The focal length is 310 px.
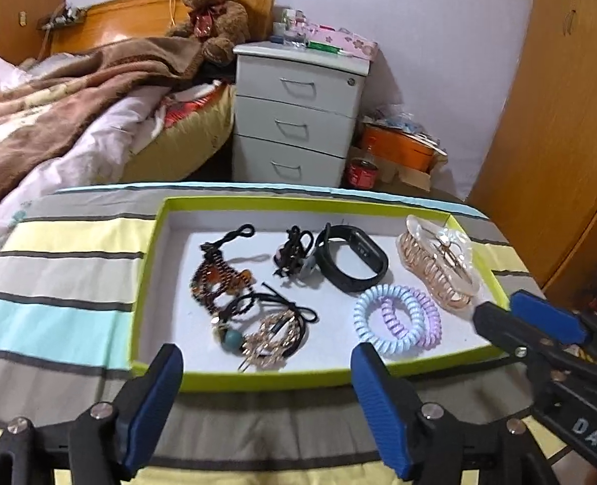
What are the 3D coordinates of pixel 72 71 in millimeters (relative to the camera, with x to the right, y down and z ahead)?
(-818, -677, 808)

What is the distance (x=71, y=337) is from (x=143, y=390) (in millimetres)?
138

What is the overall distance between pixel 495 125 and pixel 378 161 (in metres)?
0.639

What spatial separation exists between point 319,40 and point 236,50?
14.73 inches

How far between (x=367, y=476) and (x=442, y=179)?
1457mm

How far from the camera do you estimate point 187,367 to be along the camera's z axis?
166 mm

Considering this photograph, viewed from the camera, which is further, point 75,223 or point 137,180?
point 137,180

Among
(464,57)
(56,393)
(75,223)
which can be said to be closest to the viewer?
(56,393)

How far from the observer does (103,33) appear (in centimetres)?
117.4

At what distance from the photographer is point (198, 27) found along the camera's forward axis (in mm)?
875

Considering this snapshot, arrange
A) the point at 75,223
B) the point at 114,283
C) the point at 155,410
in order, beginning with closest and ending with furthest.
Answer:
the point at 155,410 < the point at 114,283 < the point at 75,223

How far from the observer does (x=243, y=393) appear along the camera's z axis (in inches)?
6.43

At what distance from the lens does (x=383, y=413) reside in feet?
0.258

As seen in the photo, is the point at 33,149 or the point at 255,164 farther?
the point at 255,164

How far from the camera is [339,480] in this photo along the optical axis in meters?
0.132

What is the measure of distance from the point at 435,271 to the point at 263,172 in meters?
0.900

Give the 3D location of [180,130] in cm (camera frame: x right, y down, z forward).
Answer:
(-31.0, -30.9, 76.0)

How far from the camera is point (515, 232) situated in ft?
2.716

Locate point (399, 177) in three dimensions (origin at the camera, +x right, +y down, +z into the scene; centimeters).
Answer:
(38.8, -24.8, 113.1)

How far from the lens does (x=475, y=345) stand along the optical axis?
0.710 feet

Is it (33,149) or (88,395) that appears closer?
(88,395)

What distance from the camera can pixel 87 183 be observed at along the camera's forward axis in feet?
1.441

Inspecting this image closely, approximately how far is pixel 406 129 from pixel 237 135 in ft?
2.227
